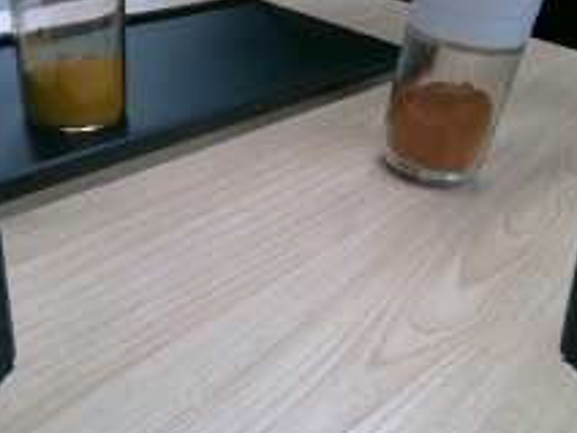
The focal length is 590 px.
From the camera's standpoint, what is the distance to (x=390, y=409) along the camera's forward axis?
9.23 inches

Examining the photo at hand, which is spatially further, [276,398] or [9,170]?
[9,170]

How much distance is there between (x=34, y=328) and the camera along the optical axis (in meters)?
0.236

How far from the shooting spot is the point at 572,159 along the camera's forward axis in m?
0.459

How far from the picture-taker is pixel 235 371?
236 mm

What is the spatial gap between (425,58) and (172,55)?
0.753 ft

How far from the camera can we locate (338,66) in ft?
1.727

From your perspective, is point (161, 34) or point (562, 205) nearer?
point (562, 205)

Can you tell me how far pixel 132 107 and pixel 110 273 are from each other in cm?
16.4

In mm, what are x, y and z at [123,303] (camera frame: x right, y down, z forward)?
(-74, 39, 258)

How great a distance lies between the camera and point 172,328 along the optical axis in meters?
0.251

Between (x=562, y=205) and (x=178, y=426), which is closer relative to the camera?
(x=178, y=426)

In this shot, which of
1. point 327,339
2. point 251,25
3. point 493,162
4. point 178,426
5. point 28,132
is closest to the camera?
point 178,426

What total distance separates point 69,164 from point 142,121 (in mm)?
75

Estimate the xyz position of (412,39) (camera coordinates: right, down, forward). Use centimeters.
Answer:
(7.2, -10.4, 35.7)

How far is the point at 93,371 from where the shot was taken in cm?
22.3

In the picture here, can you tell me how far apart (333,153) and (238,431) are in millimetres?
238

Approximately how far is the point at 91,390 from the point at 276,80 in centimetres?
32.0

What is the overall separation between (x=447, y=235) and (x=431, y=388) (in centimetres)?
12.0

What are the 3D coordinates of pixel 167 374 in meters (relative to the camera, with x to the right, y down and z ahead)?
(-0.048, 0.062, 0.229)

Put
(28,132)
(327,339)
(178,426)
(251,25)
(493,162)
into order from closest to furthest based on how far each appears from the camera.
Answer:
1. (178,426)
2. (327,339)
3. (28,132)
4. (493,162)
5. (251,25)

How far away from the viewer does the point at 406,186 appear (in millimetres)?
390

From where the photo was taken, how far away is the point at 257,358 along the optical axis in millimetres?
245
